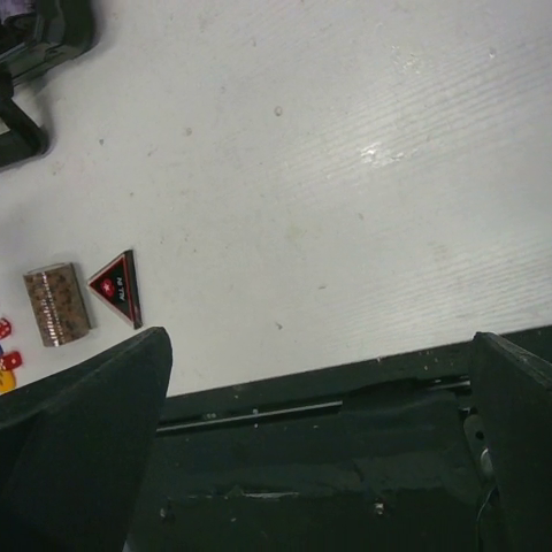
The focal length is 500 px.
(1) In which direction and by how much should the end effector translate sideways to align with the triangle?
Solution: left by 18.3 cm
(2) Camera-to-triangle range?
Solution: roughly 43.1 cm
